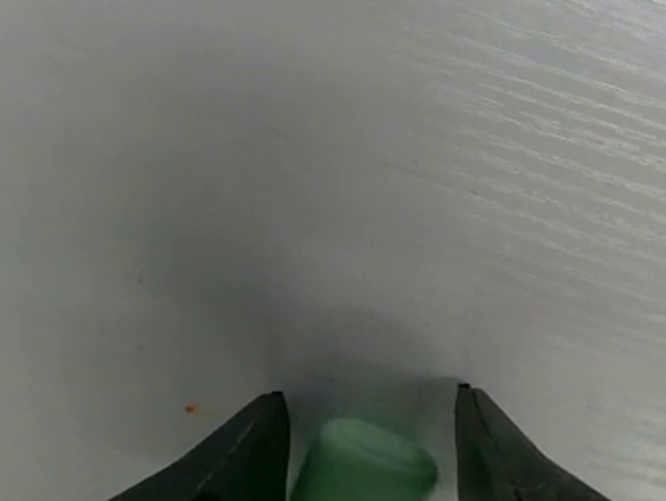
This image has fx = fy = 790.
From where this photo was taken, how far away is the spot at (321, 460)? Answer: Looks like 14.1 centimeters.
the camera and the spot at (6, 26) more than 6 centimeters apart? Answer: Yes
What's the distance to the spot at (122, 454) from the camera position? Answer: The spot at (122, 454) sits about 16.2 centimeters away.
Camera distance of the spot at (641, 438)? Answer: Roughly 14.9 centimeters from the viewpoint.
Compute the depth of the spot at (503, 16) in camera coordinates. Answer: The spot at (503, 16) sits about 13.3 centimeters away.
